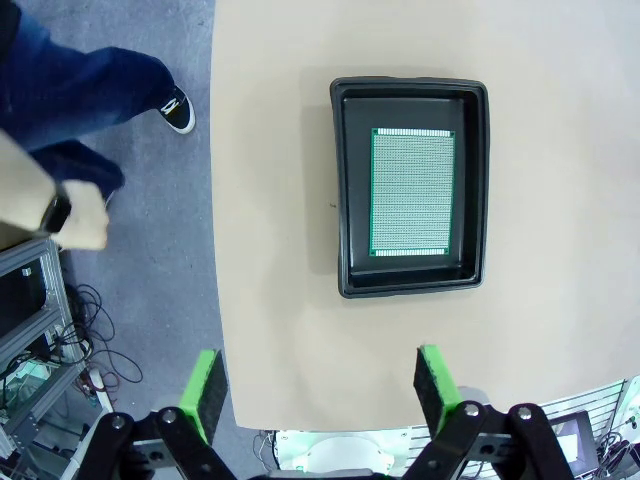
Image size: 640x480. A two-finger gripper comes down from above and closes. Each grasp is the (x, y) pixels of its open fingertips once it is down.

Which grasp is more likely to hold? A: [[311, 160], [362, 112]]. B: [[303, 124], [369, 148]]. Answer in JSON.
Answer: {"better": "B", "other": "off_balance"}

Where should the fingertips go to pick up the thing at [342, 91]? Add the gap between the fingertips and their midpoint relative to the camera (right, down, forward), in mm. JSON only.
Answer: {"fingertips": [[452, 170], [490, 169]], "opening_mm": 41, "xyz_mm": [143, -70, 314]}

